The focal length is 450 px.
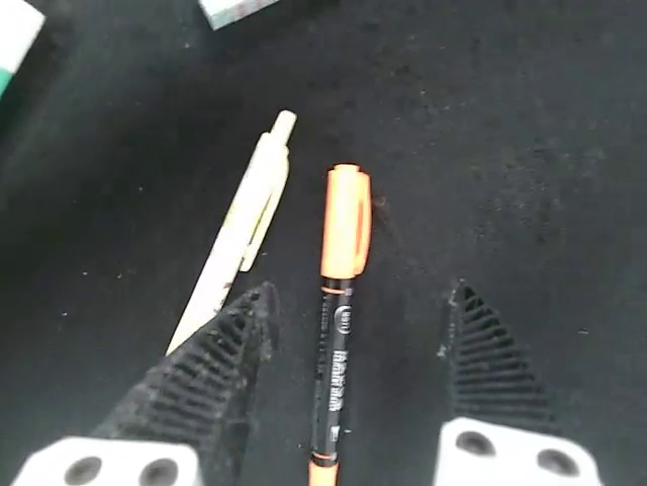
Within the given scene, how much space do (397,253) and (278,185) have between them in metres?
0.054

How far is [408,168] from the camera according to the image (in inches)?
7.06

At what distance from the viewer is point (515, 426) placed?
8.9cm

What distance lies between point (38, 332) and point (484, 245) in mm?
175

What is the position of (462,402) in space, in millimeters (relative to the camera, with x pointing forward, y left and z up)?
(94, -27, -33)

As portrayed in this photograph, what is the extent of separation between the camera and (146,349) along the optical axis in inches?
6.94

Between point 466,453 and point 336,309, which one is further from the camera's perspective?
point 336,309

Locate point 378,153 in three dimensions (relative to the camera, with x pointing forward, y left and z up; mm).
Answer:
(178, -18, 35)

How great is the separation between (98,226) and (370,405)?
0.414ft

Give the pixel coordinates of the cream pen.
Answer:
[243, 253]

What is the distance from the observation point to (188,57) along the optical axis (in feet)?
0.552

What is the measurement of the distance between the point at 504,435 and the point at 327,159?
0.121 meters

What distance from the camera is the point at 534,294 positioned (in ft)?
0.615

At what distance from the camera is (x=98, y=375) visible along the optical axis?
17.5 centimetres

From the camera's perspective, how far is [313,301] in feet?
0.593

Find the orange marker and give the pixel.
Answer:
(344, 232)

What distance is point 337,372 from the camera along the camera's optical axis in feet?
0.567
